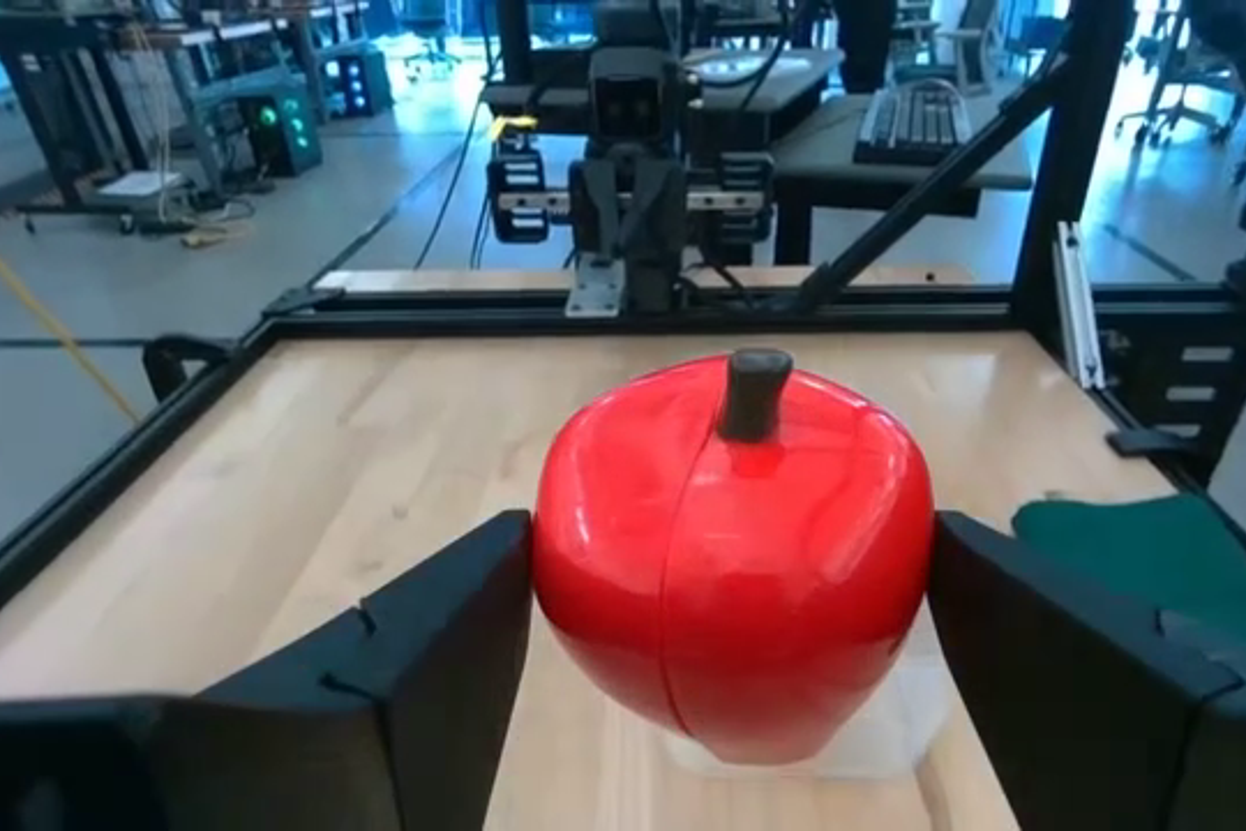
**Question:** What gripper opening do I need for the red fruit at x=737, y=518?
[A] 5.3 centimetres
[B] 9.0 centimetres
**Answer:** A

